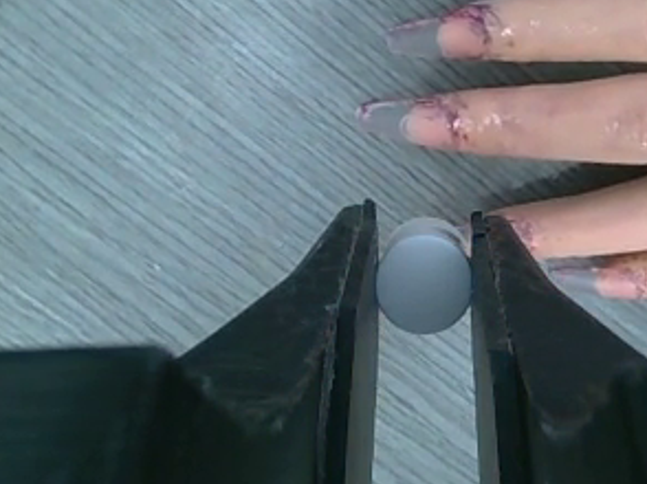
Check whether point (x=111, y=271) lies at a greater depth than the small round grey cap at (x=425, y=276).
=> yes
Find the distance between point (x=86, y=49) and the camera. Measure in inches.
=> 7.3 in
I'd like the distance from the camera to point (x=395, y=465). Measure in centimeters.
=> 21.9 cm
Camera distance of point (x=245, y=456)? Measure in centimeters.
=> 4.9 cm
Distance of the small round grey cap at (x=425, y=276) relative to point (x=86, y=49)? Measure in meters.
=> 0.094 m
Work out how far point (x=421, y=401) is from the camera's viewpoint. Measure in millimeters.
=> 211 mm
